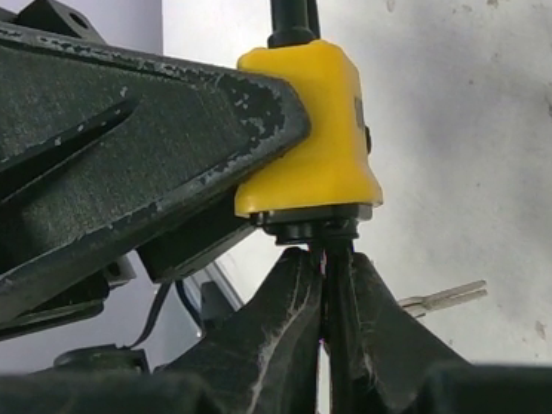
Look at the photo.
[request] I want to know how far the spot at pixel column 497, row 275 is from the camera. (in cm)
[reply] 22.2 cm
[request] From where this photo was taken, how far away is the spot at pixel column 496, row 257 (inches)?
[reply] 8.7 in
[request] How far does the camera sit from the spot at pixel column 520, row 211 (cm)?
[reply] 20.7 cm
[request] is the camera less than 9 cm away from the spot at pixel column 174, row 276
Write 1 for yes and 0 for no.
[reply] 0
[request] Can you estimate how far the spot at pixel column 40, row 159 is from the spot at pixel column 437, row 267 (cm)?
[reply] 16.7 cm
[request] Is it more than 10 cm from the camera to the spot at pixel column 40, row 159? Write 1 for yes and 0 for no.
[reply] 1
